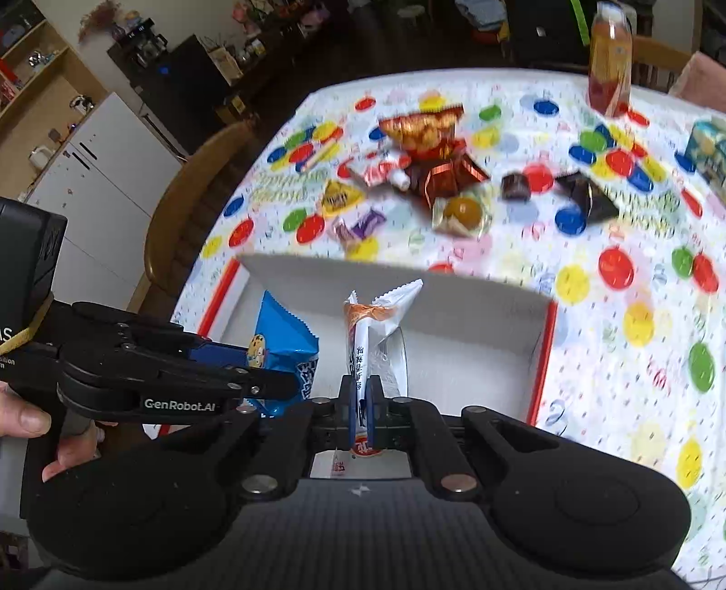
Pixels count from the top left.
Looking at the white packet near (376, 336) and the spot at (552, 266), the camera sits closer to the white packet near (376, 336).
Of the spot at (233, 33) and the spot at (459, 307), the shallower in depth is the spot at (459, 307).
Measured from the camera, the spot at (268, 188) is 51.6 centimeters away.
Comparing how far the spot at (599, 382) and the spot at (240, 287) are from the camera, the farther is the spot at (240, 287).
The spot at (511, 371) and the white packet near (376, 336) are 18.3 centimeters apart.
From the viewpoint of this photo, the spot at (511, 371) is 27.6 centimeters away.
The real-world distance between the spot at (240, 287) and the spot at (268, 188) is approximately 26.9 centimeters.
